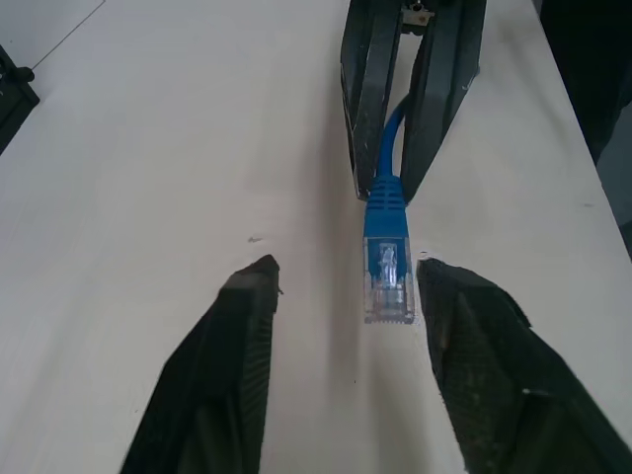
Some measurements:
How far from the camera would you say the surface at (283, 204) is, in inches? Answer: Approx. 7.9 in
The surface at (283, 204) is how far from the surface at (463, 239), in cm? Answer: Approx. 9.0 cm
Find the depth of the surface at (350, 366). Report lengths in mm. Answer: Approx. 148 mm
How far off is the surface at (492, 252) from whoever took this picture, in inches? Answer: Approx. 7.1 in
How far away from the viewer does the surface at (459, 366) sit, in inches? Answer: Approx. 3.0 in
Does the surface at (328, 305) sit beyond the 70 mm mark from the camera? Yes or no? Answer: Yes
